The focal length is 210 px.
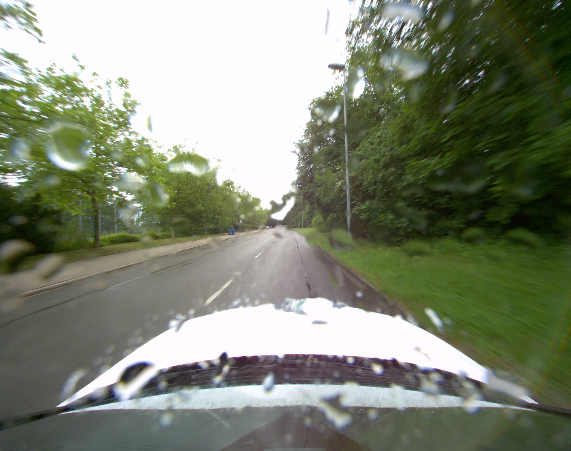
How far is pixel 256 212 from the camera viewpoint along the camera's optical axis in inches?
2534

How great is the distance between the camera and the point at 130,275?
7268mm

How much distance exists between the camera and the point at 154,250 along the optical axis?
14.5 m

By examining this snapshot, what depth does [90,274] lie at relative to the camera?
755 cm

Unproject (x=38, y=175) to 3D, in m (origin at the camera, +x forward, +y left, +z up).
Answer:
(11.79, 13.84, 2.64)

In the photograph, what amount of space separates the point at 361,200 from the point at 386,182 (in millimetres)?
2644

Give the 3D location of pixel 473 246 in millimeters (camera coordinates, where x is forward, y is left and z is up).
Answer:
(6213, -5362, -646)

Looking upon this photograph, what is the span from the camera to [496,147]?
500cm

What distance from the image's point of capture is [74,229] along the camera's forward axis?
50.9ft

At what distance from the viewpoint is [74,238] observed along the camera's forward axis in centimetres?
1549

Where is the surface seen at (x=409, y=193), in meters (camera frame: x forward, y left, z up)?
(9.18, -5.17, 1.29)

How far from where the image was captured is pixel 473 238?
6517 mm

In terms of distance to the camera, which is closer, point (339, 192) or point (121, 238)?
point (339, 192)

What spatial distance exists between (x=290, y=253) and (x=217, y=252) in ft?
14.7

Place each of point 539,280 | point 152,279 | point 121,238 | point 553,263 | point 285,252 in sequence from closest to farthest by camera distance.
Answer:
point 539,280
point 553,263
point 152,279
point 285,252
point 121,238

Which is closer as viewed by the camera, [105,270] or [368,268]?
[368,268]

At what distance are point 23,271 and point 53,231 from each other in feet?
23.2

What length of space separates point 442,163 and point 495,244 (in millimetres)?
2477

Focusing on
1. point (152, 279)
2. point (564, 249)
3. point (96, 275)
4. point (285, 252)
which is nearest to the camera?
point (564, 249)

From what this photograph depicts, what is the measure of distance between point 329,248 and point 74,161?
10.5 metres

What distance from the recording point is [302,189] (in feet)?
65.3

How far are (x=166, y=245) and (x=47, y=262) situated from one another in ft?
29.1

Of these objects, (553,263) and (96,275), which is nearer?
(553,263)
